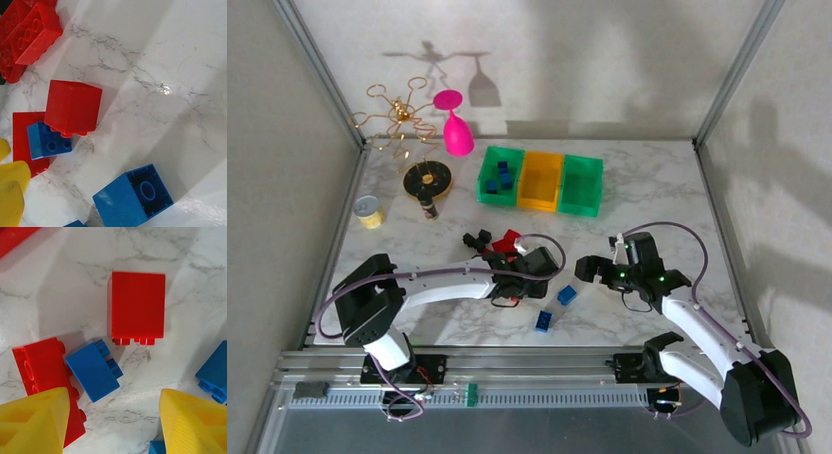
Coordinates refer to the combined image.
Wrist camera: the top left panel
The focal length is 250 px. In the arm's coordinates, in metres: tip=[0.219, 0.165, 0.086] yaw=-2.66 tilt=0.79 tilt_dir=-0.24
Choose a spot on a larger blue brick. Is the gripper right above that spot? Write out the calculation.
Larger blue brick: at (133, 199)
Where the gripper would land: (218, 164)
Gap right in the picture ~ -0.042 m
Gap up in the picture ~ -0.022 m
Picture right, in the arm's axes = (cos(yaw), sin(yaw)) = (cos(-2.66), sin(-2.66)) = (-0.886, -0.463)
Picture up, in the arm's axes = (-sin(yaw), cos(yaw)) = (0.463, -0.886)
Move = gap right * picture right + gap up * picture up = -0.042 * (-0.886, -0.463) + (-0.022) * (0.463, -0.886) = (0.027, 0.039) m
Target = tip + move = (0.219, 0.165) + (0.027, 0.039) = (0.246, 0.204) m
Distance to move = sqrt(0.027**2 + 0.039**2) = 0.047 m
Lined up (within 0.02 m)? 0.047 >= 0.02, so no
